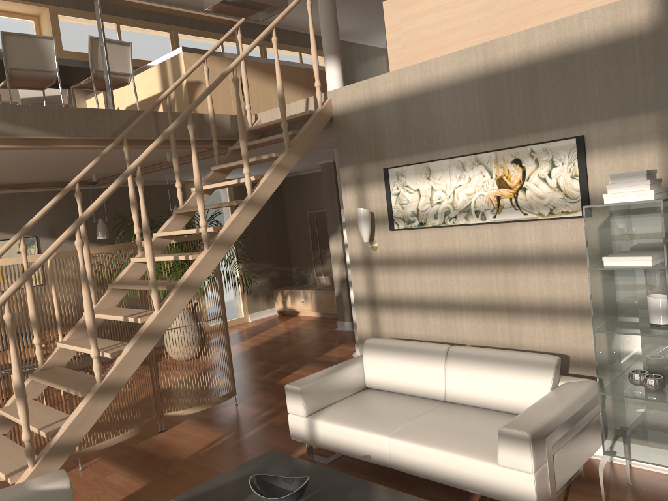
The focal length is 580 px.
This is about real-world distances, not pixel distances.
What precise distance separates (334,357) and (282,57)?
605 centimetres

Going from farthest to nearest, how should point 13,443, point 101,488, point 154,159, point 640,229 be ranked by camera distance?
point 154,159, point 101,488, point 13,443, point 640,229

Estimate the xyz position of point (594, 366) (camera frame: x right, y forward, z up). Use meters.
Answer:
(1.61, 3.58, -0.72)

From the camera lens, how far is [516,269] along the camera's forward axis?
3858mm

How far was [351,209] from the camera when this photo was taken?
15.8 ft

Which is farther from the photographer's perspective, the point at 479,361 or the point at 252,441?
the point at 252,441

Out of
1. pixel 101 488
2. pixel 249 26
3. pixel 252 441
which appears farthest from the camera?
pixel 249 26

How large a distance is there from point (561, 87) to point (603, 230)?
3.25ft

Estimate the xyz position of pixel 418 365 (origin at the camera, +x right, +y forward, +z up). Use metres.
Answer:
(0.57, 3.93, -0.78)

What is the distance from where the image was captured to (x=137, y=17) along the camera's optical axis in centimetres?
848

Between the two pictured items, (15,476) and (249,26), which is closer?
(15,476)

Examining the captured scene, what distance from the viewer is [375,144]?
179 inches

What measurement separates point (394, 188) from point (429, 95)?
74 centimetres

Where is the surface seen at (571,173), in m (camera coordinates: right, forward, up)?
(1.44, 3.51, 0.47)

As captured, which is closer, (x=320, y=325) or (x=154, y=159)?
(x=154, y=159)

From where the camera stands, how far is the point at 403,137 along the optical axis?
4.35 m

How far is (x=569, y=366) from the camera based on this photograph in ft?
12.1

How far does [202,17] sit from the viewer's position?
5.26 m

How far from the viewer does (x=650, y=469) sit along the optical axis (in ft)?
11.1

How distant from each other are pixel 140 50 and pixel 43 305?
5.48 metres

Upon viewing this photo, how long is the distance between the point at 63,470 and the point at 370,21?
31.9 feet

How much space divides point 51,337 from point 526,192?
3479 mm

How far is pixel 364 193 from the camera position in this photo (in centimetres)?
468
